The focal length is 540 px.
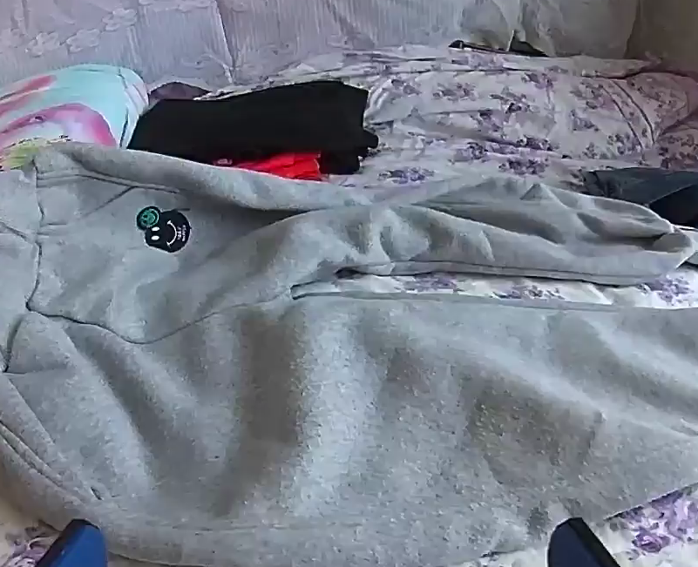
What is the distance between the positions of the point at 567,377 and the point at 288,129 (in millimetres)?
439

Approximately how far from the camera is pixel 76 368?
10.49 inches

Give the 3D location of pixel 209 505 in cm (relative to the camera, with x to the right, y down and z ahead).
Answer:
(-6.3, 9.8, 22.0)

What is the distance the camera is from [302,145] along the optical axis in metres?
0.608

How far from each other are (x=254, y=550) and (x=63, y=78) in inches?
26.31

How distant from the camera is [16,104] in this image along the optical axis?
1.762 feet

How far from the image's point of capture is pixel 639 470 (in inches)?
9.17

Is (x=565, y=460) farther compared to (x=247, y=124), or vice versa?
(x=247, y=124)

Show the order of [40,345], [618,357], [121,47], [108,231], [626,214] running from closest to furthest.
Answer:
[40,345]
[618,357]
[108,231]
[626,214]
[121,47]

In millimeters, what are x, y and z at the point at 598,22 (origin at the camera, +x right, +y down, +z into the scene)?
(433, -478, 796)

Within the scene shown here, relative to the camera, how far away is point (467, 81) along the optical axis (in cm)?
73.7

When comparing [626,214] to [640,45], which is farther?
[640,45]

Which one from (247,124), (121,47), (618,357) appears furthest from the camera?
(121,47)

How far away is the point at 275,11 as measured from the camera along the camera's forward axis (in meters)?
0.731

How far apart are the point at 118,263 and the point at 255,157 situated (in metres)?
0.271

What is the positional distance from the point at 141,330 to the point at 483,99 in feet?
1.896

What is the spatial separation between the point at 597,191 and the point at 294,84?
0.418 m

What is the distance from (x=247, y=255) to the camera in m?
0.398

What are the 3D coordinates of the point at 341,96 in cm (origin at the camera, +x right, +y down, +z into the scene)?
(-0.9, -24.7, 67.7)

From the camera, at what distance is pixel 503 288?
0.415 meters

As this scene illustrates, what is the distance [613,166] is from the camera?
27.43 inches

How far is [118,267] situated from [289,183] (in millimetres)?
164

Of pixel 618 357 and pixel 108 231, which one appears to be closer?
pixel 618 357
